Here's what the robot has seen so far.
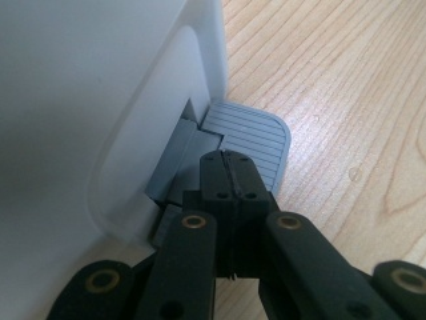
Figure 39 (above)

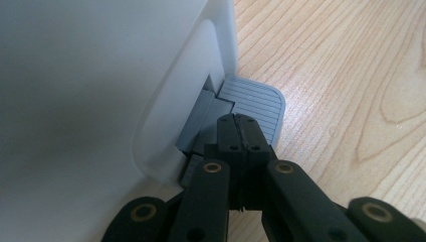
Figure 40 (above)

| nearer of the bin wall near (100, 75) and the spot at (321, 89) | bin wall near (100, 75) |
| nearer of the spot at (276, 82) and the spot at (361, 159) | spot at (361, 159) |
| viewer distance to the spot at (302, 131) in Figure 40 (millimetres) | 121 |
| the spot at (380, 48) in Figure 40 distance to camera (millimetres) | 133 |
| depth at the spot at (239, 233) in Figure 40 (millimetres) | 105 |
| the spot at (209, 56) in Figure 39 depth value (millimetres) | 101 |
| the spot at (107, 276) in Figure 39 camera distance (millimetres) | 55 |
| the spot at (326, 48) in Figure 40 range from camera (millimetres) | 139 |
